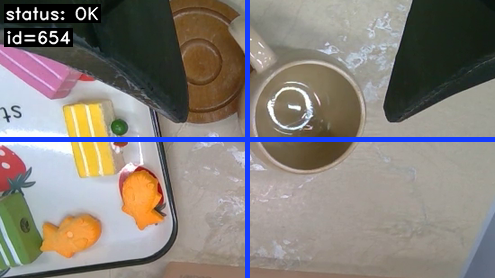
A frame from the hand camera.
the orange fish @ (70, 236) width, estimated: 37 millimetres
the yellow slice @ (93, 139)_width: 35 millimetres
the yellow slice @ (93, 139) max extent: 64 millimetres
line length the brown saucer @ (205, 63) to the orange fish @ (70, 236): 210 millimetres
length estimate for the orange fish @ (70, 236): 61 millimetres
